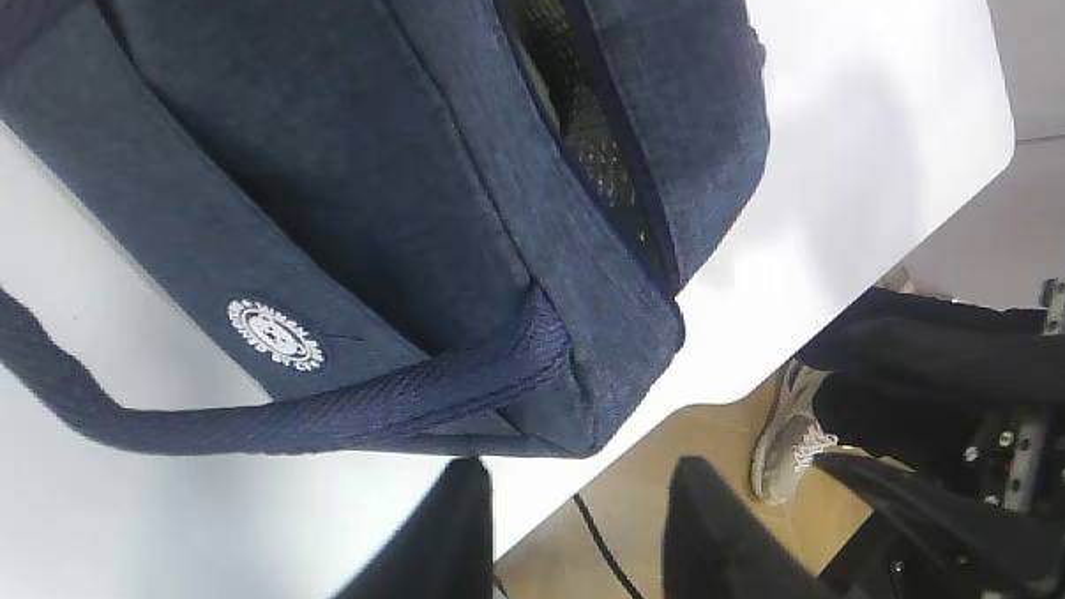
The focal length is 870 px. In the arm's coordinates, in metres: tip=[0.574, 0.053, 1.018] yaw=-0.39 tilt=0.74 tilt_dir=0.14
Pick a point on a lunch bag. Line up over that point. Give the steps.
Lunch bag: at (426, 144)
Going straight down, the gripper lands at: (332, 446)
Offset right in the picture ≈ 0.005 m
Offset up in the picture ≈ 0.062 m
Picture right, in the arm's axes = (cos(yaw), sin(yaw)) = (cos(-0.39), sin(-0.39)) = (0.925, -0.380)
Picture up, in the arm's axes = (-sin(yaw), cos(yaw)) = (0.380, 0.925)
Move = offset right × picture right + offset up × picture up = 0.005 × (0.925, -0.380) + 0.062 × (0.380, 0.925) = (0.028, 0.055) m
New position = tip + move = (0.574, 0.053) + (0.028, 0.055) = (0.602, 0.108) m
Distance to move = √(0.028² + 0.055²) = 0.062 m
Lined up before the move (within 0.02 m)? 0.062 ≥ 0.02, so no
